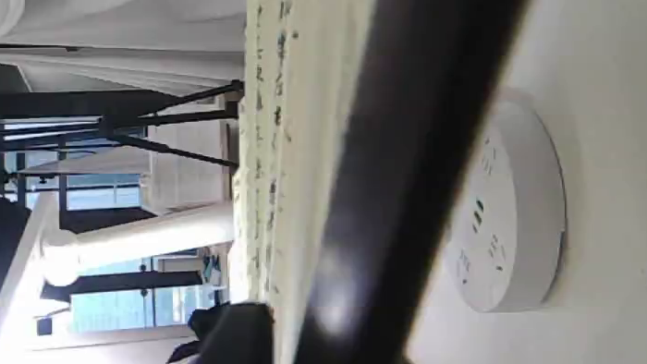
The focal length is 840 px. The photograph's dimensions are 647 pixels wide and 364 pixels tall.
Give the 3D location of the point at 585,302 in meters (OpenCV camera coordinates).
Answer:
(0.154, 0.071, 0.504)

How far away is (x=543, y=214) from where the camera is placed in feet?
1.69

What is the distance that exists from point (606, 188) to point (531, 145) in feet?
0.22

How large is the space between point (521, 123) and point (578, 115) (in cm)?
4.9

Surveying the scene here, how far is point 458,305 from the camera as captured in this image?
71.0 cm

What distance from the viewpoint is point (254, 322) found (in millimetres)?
109

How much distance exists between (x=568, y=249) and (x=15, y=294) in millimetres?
324

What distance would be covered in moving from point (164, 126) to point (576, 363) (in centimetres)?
220.3

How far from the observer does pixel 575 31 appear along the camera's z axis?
497mm

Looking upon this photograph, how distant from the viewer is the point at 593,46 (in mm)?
477

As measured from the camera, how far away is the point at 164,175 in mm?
2758

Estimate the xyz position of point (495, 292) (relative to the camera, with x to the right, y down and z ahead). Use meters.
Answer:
(0.111, 0.071, 0.548)

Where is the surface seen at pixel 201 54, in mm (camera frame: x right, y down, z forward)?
(-382, -397, 2612)

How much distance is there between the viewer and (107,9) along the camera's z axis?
2305 mm

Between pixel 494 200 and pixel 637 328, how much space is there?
0.404 ft

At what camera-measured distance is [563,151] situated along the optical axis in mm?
517

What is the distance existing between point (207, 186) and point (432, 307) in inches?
78.55

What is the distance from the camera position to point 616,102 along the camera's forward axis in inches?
18.06
